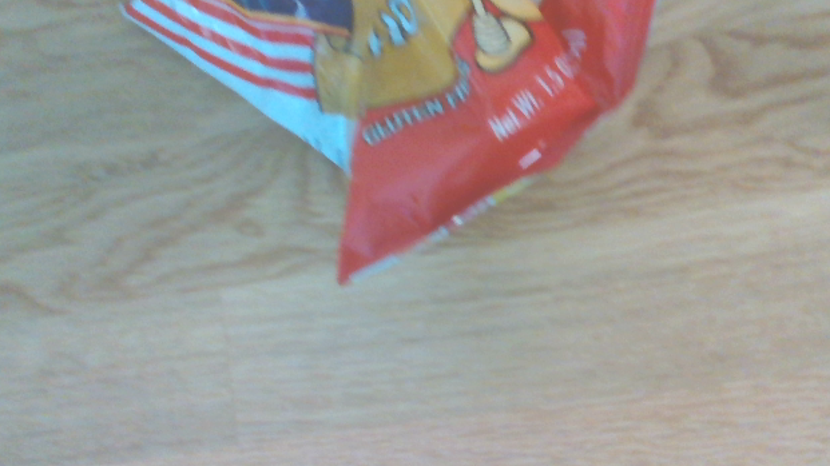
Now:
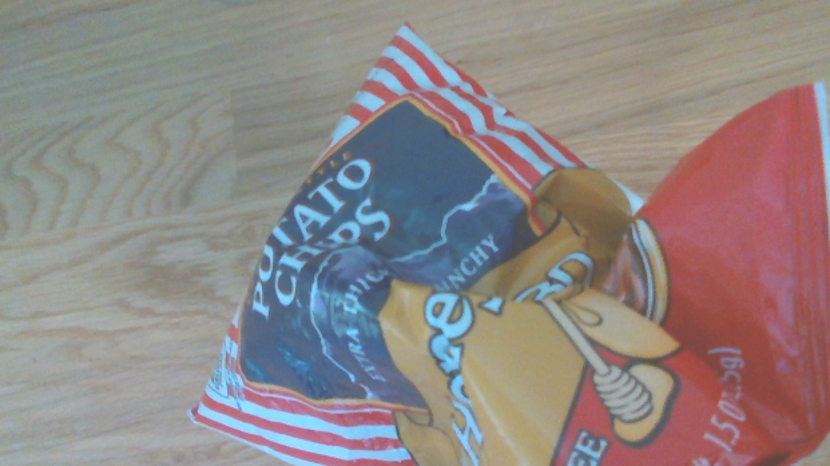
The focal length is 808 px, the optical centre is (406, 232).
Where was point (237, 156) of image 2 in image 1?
out of view
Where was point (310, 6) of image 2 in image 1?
out of view
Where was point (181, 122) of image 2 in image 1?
out of view
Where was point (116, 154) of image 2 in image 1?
out of view
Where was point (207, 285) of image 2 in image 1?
out of view
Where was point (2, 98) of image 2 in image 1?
out of view
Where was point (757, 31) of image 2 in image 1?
out of view
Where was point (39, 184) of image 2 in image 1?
out of view
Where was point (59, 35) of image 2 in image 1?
out of view
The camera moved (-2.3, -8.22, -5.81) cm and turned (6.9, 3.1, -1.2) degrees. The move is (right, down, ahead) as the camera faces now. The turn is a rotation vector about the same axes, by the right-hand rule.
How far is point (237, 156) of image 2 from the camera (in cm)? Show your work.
Same point in image 1: out of view, so can't triangulate
Depth by eye ≈ 35.5 cm
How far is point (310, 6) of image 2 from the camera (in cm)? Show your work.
Same point in image 1: out of view, so can't triangulate
Depth by eye ≈ 36.7 cm
